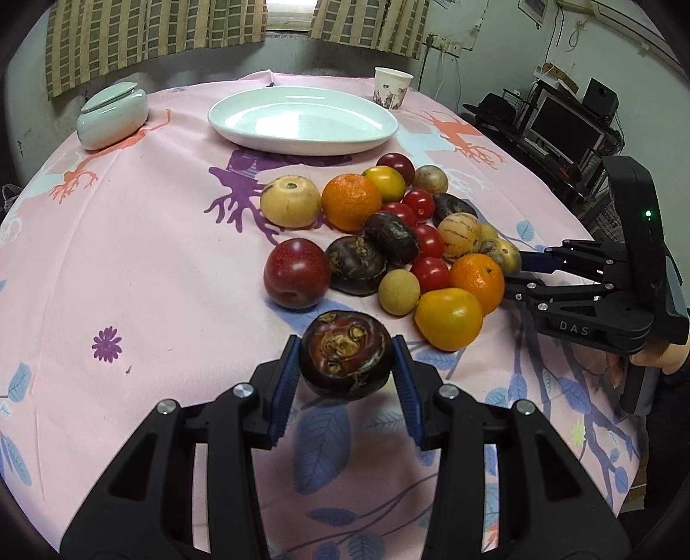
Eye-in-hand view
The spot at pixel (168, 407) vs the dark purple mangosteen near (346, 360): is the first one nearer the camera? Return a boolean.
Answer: true
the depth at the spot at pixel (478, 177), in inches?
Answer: Relative to the camera, the spot at pixel (478, 177) sits at a depth of 12.5 in.
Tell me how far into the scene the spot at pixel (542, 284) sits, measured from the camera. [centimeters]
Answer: The depth of the spot at pixel (542, 284) is 14.9 cm.
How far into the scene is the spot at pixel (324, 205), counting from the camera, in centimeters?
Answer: The camera is separated from the spot at pixel (324, 205) by 19.4 cm.
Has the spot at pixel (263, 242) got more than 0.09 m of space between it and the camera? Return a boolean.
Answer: true
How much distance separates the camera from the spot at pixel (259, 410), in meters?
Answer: From the viewpoint of this photo, the spot at pixel (259, 410) is 0.070 m away.
